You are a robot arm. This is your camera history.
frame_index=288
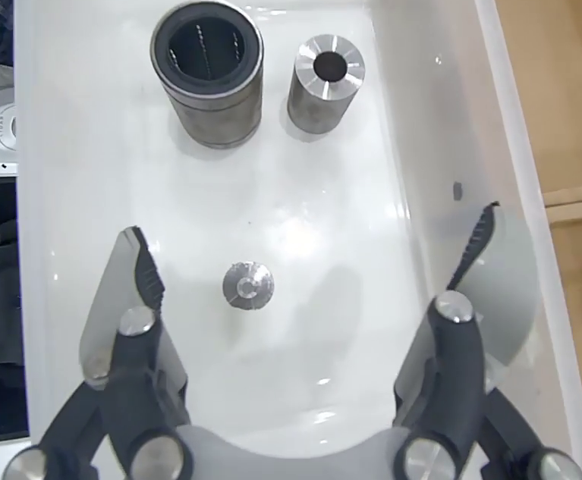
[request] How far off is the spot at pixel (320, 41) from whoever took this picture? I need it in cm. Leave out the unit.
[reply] 18.7
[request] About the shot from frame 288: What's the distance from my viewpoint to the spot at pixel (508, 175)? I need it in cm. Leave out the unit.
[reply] 14.6
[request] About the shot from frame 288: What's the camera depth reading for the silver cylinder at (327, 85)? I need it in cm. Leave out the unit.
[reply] 18.5
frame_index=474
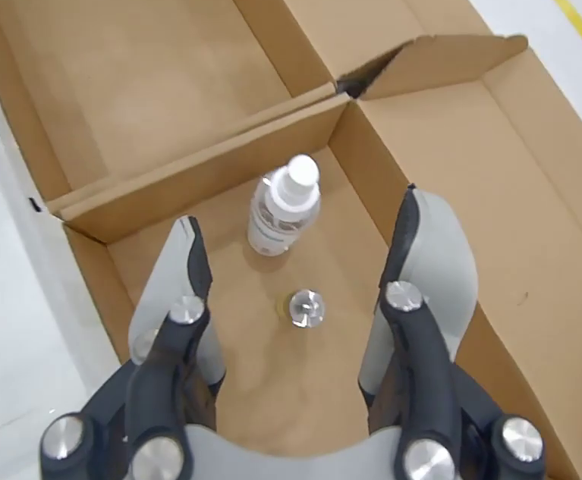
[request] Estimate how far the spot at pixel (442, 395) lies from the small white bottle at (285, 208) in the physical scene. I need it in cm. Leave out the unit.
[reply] 13.6
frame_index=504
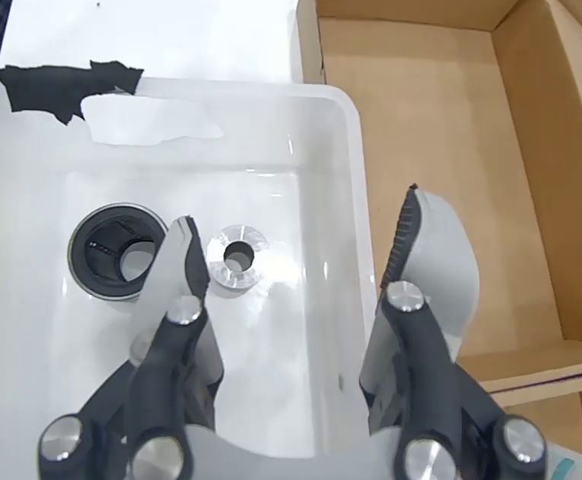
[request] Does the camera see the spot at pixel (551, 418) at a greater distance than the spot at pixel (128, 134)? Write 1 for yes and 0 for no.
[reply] 1
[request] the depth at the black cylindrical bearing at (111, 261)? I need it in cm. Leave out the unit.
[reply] 23.5
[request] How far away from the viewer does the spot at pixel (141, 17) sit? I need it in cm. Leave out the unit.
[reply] 29.6
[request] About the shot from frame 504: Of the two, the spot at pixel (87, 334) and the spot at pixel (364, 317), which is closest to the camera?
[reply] spot at pixel (364, 317)
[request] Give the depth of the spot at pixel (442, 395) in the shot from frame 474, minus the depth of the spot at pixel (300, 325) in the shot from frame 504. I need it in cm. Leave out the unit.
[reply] -19.9
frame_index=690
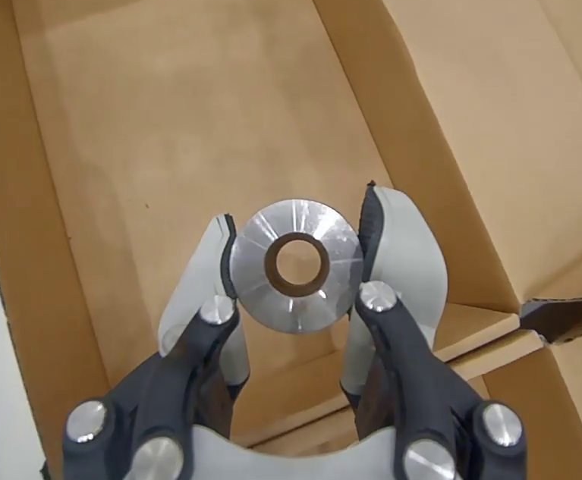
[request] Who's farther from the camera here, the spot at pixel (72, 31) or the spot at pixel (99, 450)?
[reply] spot at pixel (72, 31)
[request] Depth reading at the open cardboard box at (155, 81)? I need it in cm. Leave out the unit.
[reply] 23.7
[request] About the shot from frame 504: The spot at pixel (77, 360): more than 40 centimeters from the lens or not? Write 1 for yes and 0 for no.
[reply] 0
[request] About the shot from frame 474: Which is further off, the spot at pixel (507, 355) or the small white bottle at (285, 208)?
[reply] spot at pixel (507, 355)
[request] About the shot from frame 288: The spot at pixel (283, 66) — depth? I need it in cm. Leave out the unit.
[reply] 23.7
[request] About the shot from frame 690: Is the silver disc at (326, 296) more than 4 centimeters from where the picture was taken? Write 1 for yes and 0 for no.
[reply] 1
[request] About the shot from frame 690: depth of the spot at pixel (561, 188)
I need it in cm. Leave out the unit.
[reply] 19.4
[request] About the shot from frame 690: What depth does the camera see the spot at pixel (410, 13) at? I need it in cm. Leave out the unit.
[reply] 18.2
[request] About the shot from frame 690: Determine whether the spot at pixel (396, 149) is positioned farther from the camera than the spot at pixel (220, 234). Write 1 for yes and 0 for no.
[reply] 1
